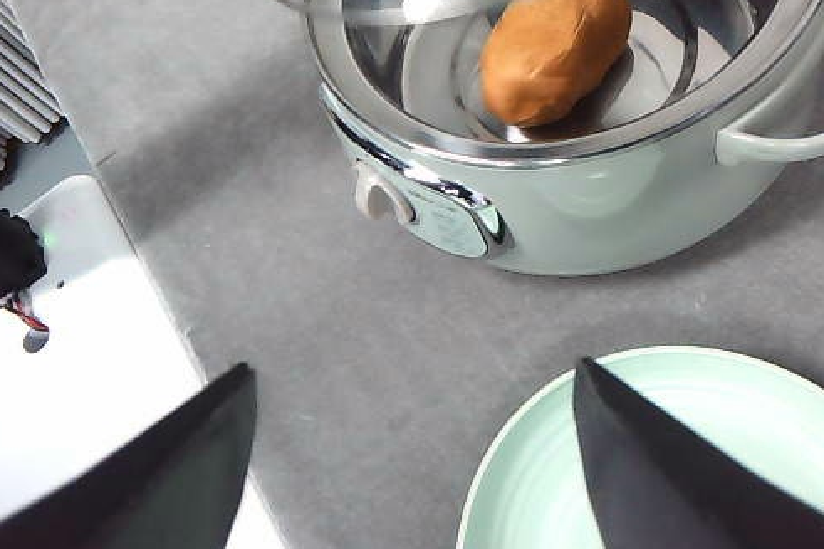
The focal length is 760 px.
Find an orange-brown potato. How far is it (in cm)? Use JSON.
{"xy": [559, 37], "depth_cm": 36.1}
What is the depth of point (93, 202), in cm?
54.1
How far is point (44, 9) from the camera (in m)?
0.66
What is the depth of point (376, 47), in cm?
41.1
